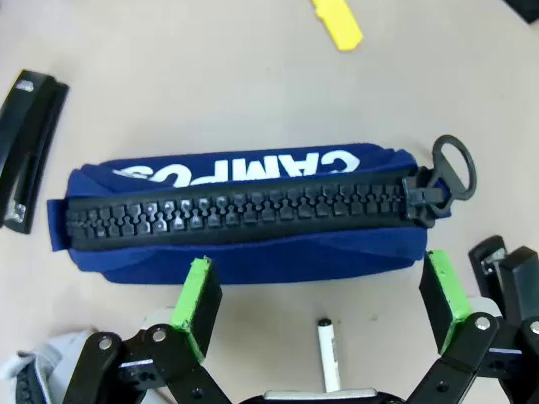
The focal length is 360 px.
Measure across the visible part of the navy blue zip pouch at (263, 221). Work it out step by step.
True size ≈ 8.0 cm
Opposite edges: (258, 151), (268, 282)
Apparent size = √((268 − 258)² + (282 − 151)²) = 131 px
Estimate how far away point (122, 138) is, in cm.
23.7
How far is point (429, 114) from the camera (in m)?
0.264
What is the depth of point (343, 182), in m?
0.189
